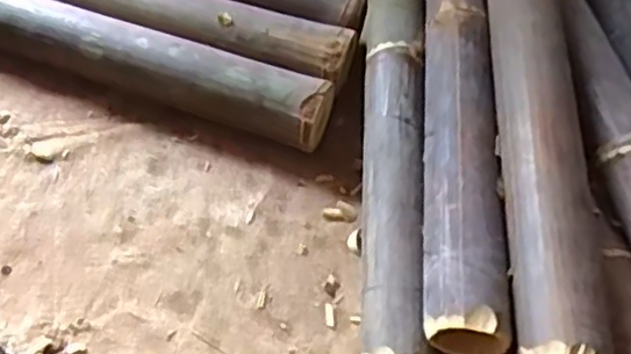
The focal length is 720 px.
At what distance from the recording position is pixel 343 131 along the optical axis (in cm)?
77.8

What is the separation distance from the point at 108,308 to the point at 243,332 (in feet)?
0.413

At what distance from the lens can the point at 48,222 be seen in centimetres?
69.3

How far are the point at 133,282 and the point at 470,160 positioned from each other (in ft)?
1.051

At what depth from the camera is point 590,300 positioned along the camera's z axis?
55.9 cm

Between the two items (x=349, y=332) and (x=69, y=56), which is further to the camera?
(x=69, y=56)

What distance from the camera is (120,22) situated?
78.4cm

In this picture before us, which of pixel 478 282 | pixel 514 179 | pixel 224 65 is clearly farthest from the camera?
pixel 224 65

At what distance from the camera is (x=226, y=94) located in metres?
0.737

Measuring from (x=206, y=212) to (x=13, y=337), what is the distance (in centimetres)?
21.7

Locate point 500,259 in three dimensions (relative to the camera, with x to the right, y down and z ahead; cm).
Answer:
(13.6, 6.1, 58.9)

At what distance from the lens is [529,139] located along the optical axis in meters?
0.631

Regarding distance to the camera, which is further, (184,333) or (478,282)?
(184,333)

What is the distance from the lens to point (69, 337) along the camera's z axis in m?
0.628

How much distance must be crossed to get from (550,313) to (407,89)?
0.826 feet

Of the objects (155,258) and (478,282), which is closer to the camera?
(478,282)

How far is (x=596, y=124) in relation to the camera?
26.74 inches

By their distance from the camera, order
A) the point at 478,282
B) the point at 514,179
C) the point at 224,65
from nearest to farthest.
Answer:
the point at 478,282
the point at 514,179
the point at 224,65

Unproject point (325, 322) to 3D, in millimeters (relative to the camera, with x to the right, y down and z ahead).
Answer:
(6, 129, 668)

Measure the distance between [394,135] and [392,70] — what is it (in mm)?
77

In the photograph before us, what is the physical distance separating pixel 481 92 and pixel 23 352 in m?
0.474

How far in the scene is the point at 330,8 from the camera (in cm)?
81.3

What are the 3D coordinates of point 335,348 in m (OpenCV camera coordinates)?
(0.014, 0.149, 0.654)
